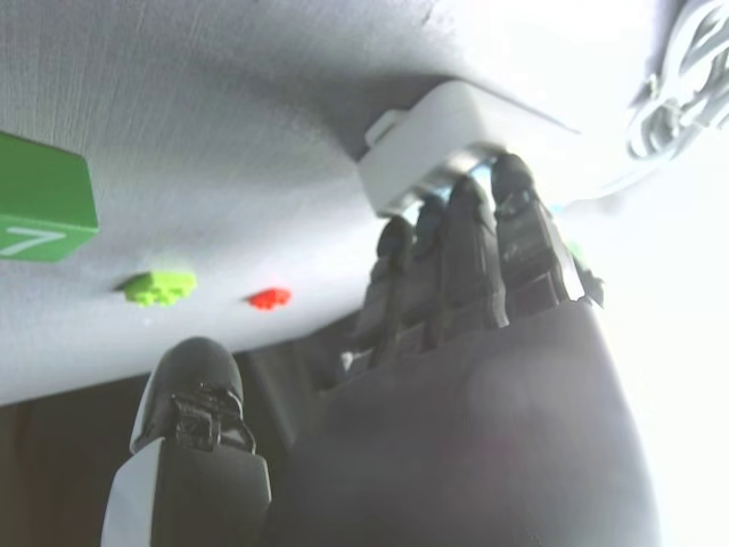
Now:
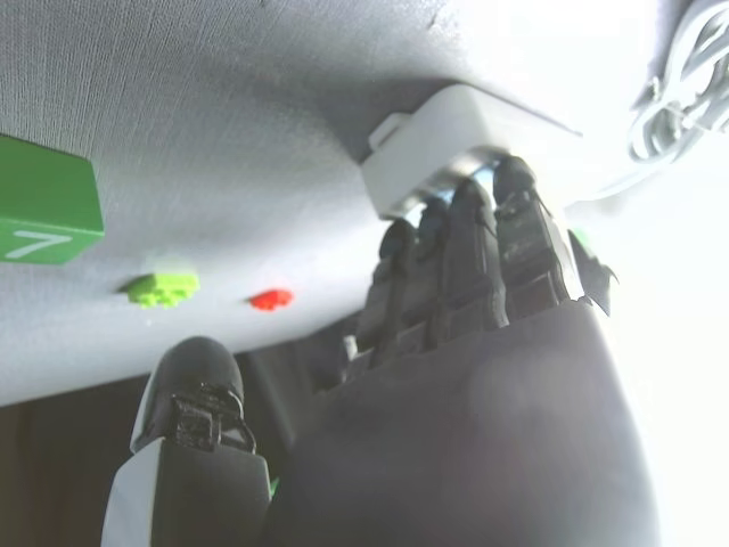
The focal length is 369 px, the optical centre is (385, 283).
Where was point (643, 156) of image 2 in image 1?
[641, 154]
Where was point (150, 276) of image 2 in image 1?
[147, 274]
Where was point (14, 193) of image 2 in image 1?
[7, 189]
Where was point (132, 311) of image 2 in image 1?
[130, 310]
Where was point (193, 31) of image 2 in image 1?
[186, 26]
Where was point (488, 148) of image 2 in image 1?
[484, 145]
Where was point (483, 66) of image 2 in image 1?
[479, 62]
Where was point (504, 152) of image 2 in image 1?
[500, 148]
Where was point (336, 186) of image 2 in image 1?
[333, 183]
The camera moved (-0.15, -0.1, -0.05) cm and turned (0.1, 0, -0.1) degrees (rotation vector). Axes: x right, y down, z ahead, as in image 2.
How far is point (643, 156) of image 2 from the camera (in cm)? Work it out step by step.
Same point in image 1: (641, 154)
Lens distortion: small
With the camera's turn undone = (641, 154) rotated by (-0.1, 0, 0.1) degrees = (641, 155)
Parallax in x = 641 − 643 = -2 px, too small to triangulate
Estimated depth ≈ 28.2 cm
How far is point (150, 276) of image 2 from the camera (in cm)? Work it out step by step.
Same point in image 1: (147, 274)
Lens distortion: small
With the camera's turn undone = (147, 274) rotated by (-0.1, 0, 0.1) degrees = (147, 274)
Parallax in x = 147 − 150 = -3 px, too small to triangulate
Estimated depth ≈ 24.1 cm
